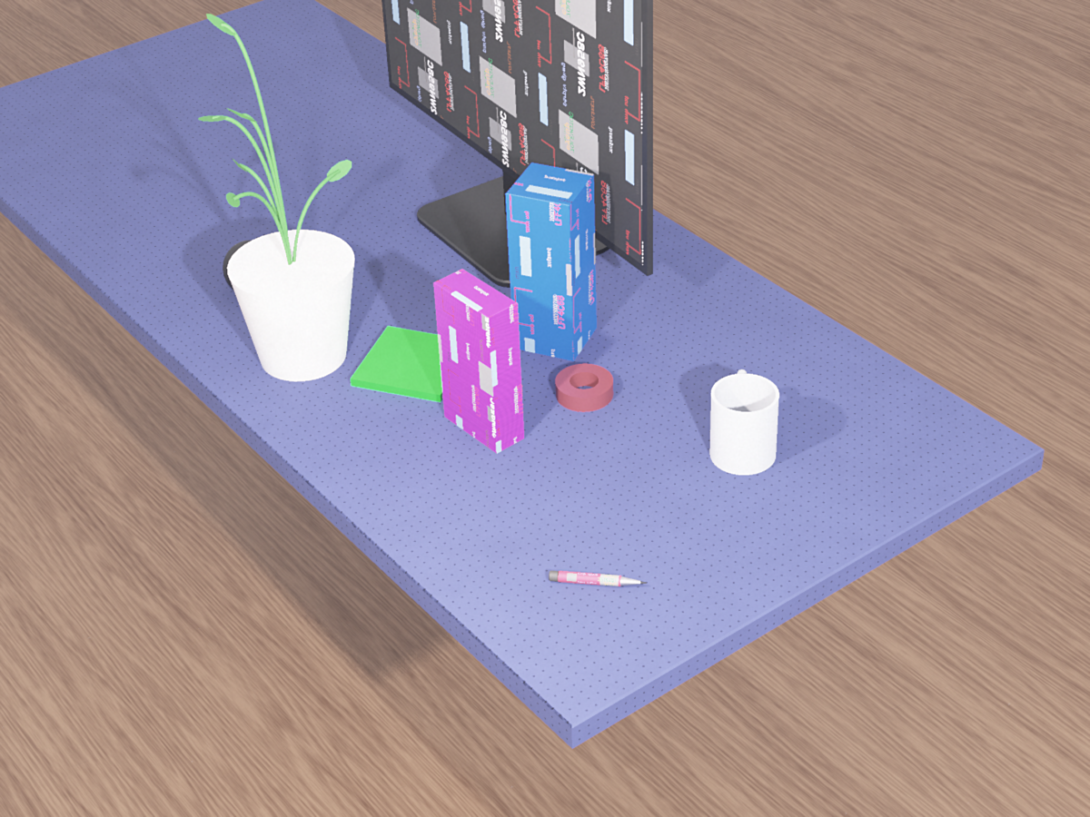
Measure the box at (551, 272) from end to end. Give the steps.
Actual size ≈ 21.7 cm
Edges: (549, 166), (553, 355)
Size in the image = √((553 − 549)² + (355 − 166)²) = 189 px
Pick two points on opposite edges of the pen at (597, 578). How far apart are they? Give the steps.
Actual size ≈ 9.4 cm
Edges: (548, 575), (645, 582)
Size in the image = √((645 − 548)² + (582 − 575)²) = 97 px
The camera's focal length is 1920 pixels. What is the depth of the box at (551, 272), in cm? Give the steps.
Depth = focal length × actual size / size in the image = 1920 × 21.7 / 189 = 220.4 cm
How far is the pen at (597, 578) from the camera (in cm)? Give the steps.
Depth = focal length × actual size / size in the image = 1920 × 9.4 / 97 = 186.1 cm
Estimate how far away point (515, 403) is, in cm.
201.7
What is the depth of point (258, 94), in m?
1.987
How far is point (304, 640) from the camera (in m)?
2.870
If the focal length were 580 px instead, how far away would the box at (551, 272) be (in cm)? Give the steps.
Depth = focal length × actual size / size in the image = 580 × 21.7 / 189 = 66.6 cm
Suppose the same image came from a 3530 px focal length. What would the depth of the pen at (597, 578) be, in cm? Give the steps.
Depth = focal length × actual size / size in the image = 3530 × 9.4 / 97 = 342.1 cm
